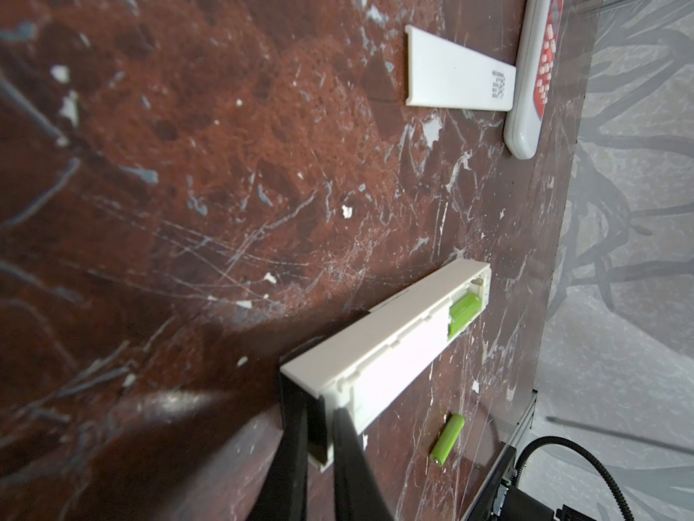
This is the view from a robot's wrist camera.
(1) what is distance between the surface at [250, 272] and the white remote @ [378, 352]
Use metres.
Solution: Looks like 0.05 m.
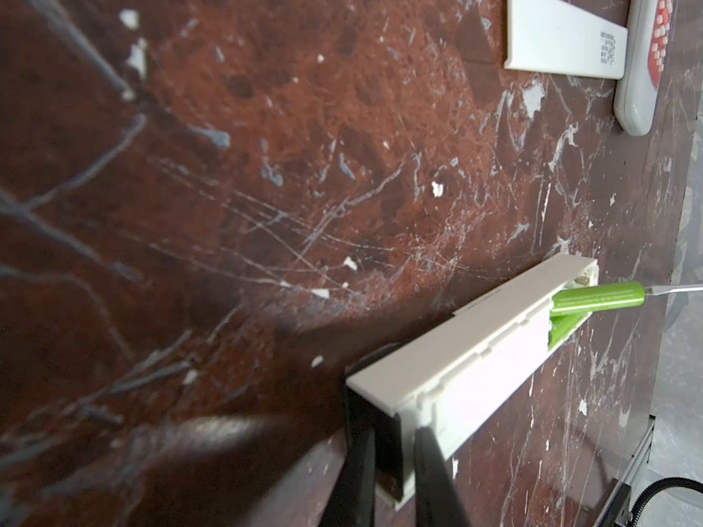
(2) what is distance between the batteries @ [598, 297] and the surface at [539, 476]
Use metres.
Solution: Looks like 0.14 m.
